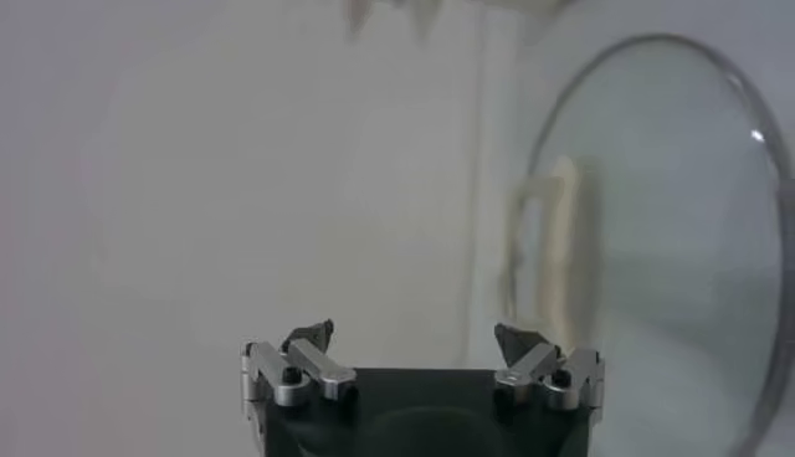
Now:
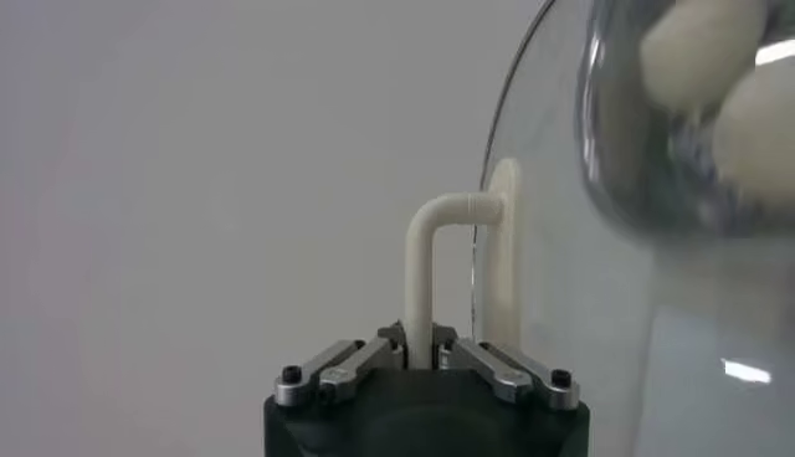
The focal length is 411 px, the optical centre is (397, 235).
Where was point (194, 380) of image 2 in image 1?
[95, 244]
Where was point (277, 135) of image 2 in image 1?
[147, 38]
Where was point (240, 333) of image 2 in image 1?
[130, 201]
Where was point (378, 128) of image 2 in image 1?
[229, 24]
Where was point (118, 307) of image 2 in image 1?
[23, 191]
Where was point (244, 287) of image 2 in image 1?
[130, 162]
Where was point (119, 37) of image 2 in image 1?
out of view
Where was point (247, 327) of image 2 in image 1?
[136, 195]
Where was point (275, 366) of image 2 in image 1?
[162, 225]
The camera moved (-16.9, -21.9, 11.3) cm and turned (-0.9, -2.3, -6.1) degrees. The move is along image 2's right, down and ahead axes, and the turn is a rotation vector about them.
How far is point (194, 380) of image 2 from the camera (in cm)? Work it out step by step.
In image 1: (95, 244)
Lens distortion: small
With the camera's turn undone = (95, 244) rotated by (0.9, 2.3, 6.1) degrees = (121, 207)
Shift in y = 207 - 380 = -173 px
Pixels from centre = 207 - 235 = -28 px
Depth = (focal length * move down - pixels from centre * move ahead) / shift = (411 * (-21.9) - (-28) * 11.3) / (-173) = (-9000.9 - (-316.4)) / (-173) = -8684.5 / (-173) = 50.2 cm
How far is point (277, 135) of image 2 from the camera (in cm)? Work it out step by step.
In image 1: (147, 38)
Lens distortion: small
With the camera's turn undone = (147, 38) rotated by (0.9, 2.3, 6.1) degrees = (189, 10)
Shift in y = 10 - 135 = -125 px
Pixels from centre = 10 - 235 = -225 px
Depth = (focal length * move down - pixels from centre * move ahead) / shift = (411 * (-21.9) - (-225) * 11.3) / (-125) = (-9000.9 - (-2542.5)) / (-125) = -6458.4 / (-125) = 51.7 cm
